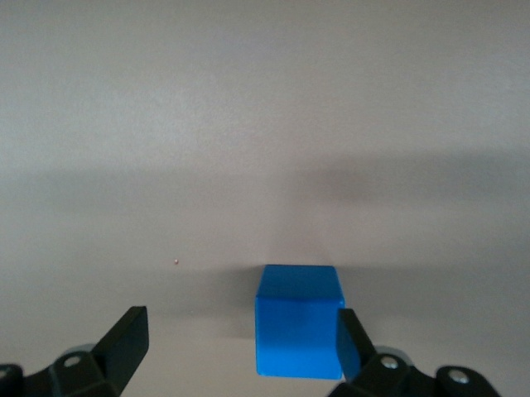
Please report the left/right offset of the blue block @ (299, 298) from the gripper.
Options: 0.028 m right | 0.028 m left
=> 0.028 m right
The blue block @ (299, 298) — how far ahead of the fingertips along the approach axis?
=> 0.007 m
